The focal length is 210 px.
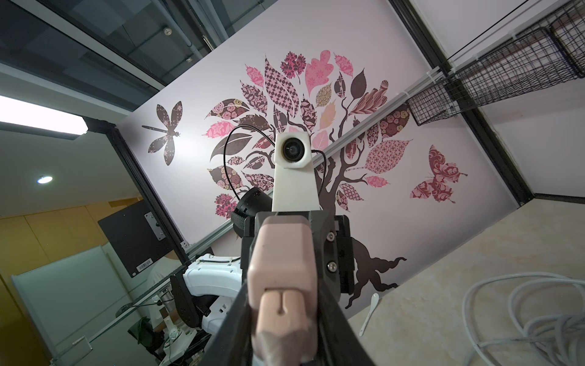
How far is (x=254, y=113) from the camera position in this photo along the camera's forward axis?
0.708 meters

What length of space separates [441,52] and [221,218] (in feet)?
2.870

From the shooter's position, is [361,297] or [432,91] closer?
[432,91]

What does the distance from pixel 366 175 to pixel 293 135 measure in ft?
1.880

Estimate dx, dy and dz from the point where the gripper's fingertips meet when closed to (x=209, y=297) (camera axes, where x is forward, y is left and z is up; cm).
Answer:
(32.0, 15.0, -18.4)

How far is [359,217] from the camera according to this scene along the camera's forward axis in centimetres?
69.4

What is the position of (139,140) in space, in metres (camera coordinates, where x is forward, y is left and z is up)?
(0.737, 0.521, 0.112)

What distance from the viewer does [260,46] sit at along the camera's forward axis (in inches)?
27.65

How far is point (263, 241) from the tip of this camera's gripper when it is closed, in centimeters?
2.6

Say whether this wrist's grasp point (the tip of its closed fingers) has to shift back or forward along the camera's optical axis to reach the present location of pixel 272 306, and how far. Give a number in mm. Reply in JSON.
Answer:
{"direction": "back", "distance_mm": 26}

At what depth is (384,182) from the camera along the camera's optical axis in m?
0.688

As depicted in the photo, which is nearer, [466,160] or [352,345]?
[352,345]

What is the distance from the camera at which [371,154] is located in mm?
689

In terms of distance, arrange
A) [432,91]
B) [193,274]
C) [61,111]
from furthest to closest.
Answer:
[432,91] → [61,111] → [193,274]

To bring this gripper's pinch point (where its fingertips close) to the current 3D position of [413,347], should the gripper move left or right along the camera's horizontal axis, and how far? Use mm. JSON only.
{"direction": "right", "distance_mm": 284}

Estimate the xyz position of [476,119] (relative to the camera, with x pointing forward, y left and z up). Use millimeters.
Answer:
(645, -607, 160)

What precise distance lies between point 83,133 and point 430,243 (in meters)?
1.100

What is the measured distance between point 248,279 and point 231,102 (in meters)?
0.715

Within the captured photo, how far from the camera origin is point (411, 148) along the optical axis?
26.78 inches

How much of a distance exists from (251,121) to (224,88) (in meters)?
0.144

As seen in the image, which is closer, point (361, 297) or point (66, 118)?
point (66, 118)

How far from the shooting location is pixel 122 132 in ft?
2.431

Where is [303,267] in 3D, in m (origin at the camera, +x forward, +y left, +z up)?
(0.072, -0.007, -0.031)

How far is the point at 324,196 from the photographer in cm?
70.1

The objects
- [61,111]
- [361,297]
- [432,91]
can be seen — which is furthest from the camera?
[361,297]

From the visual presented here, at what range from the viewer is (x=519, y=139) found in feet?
1.926

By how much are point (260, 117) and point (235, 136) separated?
10.6 cm
